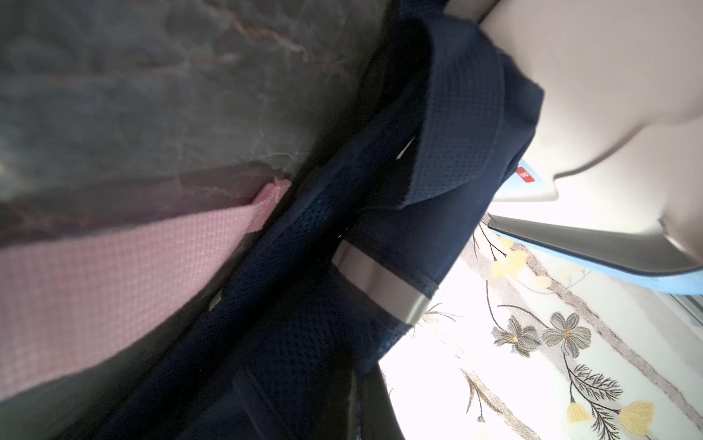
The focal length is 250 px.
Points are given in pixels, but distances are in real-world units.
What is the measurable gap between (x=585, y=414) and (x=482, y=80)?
2.643 ft

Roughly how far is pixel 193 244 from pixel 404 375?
0.717 metres

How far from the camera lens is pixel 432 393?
0.632 meters

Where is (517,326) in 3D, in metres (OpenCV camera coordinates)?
(0.374, 0.238, 0.577)

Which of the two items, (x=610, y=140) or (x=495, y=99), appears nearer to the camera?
(x=495, y=99)

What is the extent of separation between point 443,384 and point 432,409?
0.238 feet

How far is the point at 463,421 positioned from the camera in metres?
0.615

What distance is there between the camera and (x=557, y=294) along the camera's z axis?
0.558 m

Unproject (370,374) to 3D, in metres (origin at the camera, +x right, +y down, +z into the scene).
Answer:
(0.004, 0.046, 0.077)

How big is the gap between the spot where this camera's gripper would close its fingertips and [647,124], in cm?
15.7

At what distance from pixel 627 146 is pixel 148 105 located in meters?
0.185

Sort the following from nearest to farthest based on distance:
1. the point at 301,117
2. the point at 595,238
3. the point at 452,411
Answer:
the point at 301,117, the point at 595,238, the point at 452,411

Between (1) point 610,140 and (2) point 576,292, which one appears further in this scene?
(2) point 576,292

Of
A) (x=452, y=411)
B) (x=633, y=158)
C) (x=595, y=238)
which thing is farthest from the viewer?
(x=452, y=411)

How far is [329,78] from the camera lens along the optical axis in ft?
0.226

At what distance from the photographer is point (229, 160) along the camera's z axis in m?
0.060

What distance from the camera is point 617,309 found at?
0.533 metres

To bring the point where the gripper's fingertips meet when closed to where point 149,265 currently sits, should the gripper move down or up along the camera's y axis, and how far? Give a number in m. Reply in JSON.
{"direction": "up", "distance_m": 0.041}

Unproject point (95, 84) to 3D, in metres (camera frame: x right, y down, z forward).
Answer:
(-0.037, -0.018, 0.035)

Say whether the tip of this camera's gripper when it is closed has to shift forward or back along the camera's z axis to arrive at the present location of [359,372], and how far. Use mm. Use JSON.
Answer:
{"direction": "back", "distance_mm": 17}

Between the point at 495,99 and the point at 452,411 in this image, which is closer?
the point at 495,99

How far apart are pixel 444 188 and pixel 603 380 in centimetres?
77.1

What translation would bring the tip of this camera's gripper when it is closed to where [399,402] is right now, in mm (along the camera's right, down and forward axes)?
(111, 407, 558)

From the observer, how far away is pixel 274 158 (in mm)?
76

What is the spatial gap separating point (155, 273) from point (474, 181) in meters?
0.091

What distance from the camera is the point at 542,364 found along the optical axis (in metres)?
0.566

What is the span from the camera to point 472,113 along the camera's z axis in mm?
71
